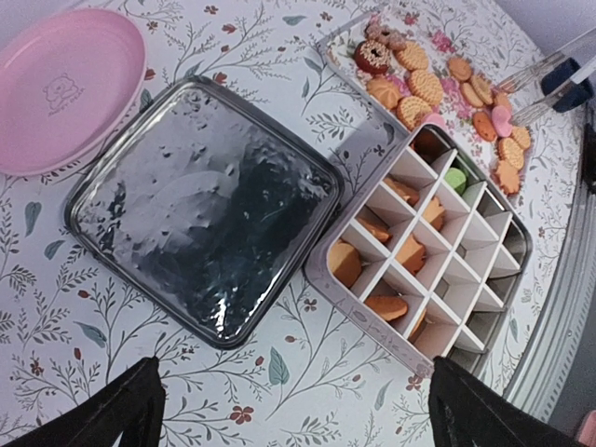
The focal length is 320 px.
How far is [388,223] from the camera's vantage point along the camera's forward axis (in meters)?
0.281

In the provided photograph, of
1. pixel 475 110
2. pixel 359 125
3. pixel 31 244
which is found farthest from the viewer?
pixel 475 110

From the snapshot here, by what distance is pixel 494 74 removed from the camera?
1.357ft

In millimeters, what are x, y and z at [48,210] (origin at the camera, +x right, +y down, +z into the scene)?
(-214, -7, 219)

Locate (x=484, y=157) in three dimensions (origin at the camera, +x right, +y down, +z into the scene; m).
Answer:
(0.239, -0.077, 0.347)

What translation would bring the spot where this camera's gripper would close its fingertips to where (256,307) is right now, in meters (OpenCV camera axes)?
(-0.031, 0.018, 0.151)

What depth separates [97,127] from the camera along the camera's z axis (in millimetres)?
242

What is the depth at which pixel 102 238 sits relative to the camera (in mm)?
226

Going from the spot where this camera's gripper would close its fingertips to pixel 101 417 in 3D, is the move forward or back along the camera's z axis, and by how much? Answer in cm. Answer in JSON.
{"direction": "back", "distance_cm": 3.7}

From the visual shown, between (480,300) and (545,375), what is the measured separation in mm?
219

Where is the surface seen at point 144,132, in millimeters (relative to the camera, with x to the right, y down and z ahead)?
(-134, -77, 254)

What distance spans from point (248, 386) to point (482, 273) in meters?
0.227

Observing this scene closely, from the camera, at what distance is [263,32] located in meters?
0.314

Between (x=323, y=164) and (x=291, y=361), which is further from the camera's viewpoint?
(x=323, y=164)

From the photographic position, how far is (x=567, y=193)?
0.400 metres

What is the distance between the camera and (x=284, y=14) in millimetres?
328

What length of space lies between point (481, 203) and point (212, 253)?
0.890 ft

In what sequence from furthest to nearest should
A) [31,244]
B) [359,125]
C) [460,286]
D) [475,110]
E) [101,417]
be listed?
[475,110]
[359,125]
[460,286]
[31,244]
[101,417]

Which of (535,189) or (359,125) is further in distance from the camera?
(535,189)

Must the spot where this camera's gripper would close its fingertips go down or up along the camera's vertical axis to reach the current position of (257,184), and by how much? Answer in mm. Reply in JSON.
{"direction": "up", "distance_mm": 81}

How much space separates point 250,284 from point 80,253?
14.6cm

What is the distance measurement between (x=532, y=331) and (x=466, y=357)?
16.2 centimetres

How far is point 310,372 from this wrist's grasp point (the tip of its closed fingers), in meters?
0.169

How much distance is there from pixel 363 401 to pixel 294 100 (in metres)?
0.293

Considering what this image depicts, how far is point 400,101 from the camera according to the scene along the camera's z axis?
32.3cm

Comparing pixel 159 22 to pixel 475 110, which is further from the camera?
pixel 475 110

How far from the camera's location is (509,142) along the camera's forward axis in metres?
0.354
